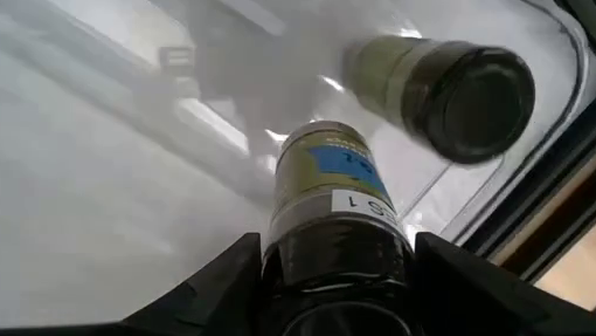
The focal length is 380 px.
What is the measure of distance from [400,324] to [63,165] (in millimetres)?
218

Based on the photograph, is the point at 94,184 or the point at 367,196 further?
the point at 94,184

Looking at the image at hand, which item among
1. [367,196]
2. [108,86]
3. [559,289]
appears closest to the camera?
[367,196]

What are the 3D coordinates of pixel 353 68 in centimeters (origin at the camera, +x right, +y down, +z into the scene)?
(3.4, -6.0, 23.3)

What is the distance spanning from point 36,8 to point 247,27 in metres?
0.105

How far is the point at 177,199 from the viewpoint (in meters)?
0.244

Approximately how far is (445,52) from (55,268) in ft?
0.858

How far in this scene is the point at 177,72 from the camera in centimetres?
21.8

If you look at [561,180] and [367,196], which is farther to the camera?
[561,180]

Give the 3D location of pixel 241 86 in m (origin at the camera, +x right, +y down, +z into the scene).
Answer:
(-0.033, -0.048, 0.226)

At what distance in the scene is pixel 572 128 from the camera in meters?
0.271

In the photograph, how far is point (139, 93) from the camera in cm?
21.9

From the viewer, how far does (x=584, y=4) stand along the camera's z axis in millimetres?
233

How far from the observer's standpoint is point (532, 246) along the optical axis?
0.296m

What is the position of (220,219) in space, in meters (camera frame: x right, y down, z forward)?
(-0.052, 0.035, 0.254)

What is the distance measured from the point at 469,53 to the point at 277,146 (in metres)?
0.130

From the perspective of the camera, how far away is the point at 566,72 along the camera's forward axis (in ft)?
0.842

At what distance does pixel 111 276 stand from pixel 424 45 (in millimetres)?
239

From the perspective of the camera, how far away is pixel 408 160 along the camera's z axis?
0.262 m

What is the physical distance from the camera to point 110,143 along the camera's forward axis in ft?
0.740

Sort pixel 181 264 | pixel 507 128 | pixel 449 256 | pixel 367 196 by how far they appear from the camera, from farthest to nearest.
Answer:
pixel 181 264
pixel 507 128
pixel 367 196
pixel 449 256

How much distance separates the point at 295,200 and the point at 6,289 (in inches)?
9.49

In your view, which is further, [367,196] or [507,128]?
[507,128]
